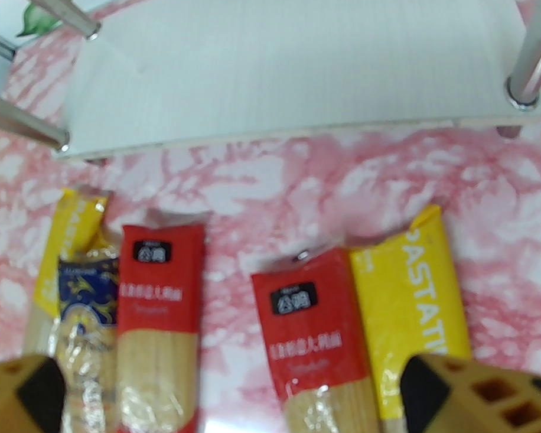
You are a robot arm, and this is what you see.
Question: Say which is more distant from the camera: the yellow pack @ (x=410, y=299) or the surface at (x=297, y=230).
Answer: The surface at (x=297, y=230).

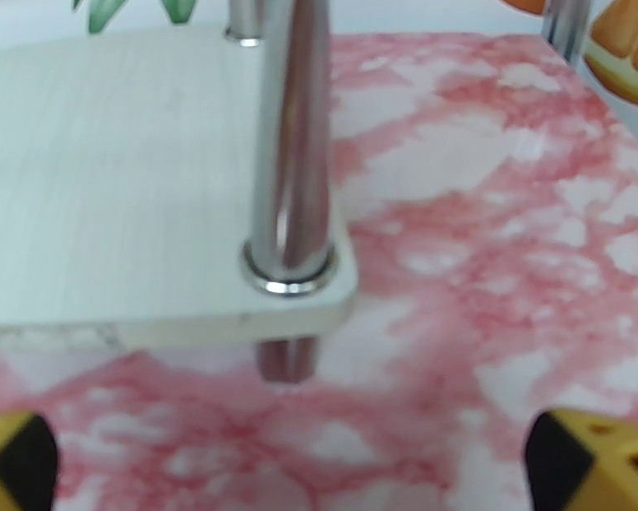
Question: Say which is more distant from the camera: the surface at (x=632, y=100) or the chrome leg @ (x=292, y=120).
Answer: The surface at (x=632, y=100).

